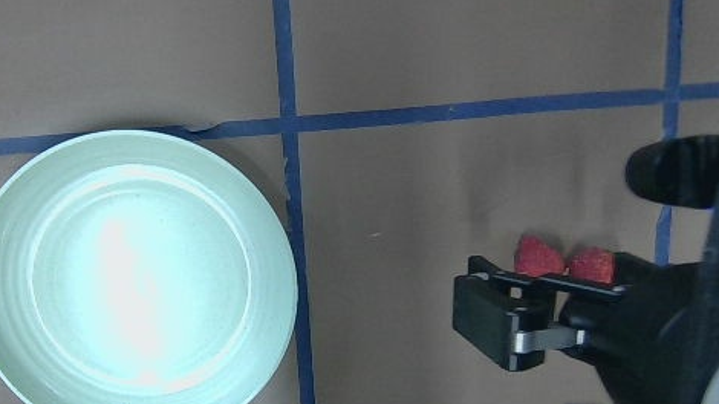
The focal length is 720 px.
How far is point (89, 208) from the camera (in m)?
0.437
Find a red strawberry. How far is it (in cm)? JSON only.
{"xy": [539, 259], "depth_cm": 44.3}
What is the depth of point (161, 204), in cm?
43.8
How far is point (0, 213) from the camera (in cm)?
42.4
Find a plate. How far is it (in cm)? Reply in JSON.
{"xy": [133, 267], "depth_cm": 44.7}
